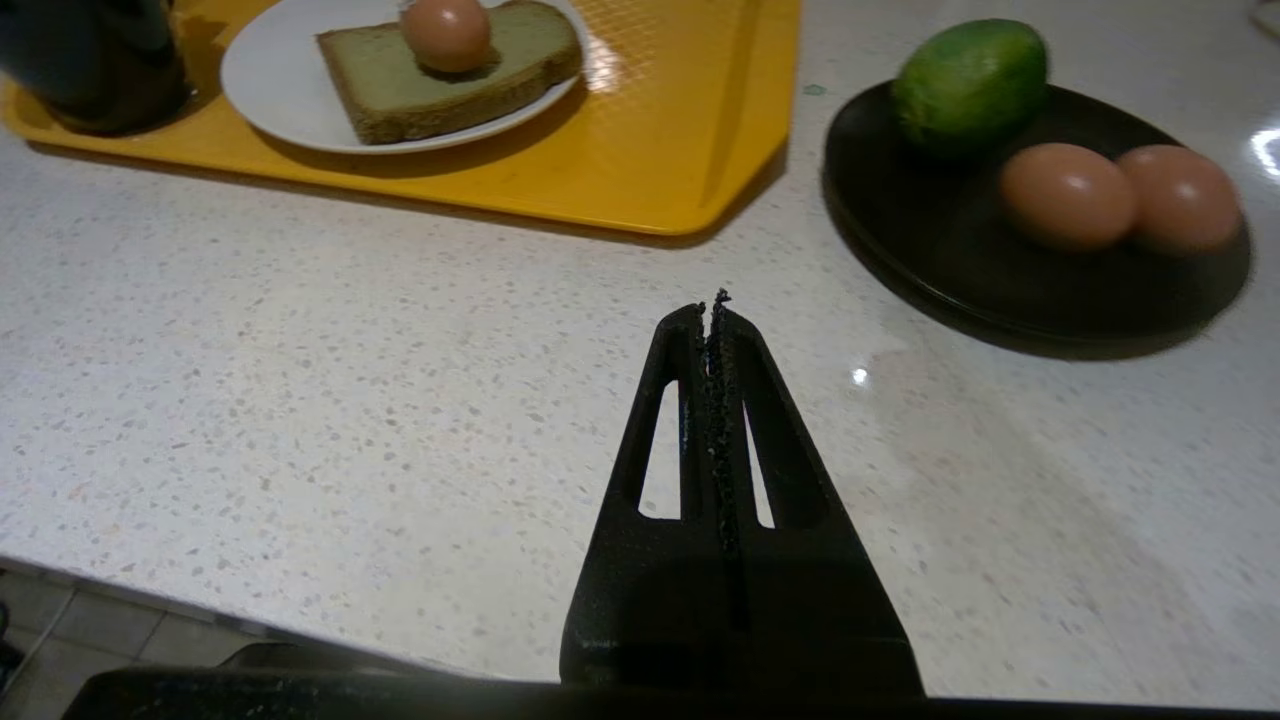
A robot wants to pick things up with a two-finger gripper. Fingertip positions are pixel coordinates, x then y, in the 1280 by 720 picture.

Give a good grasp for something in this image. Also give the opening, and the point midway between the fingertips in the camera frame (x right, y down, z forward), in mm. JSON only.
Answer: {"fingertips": [[973, 202], [1136, 243]], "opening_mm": 70, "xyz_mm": [186, -64, 290]}

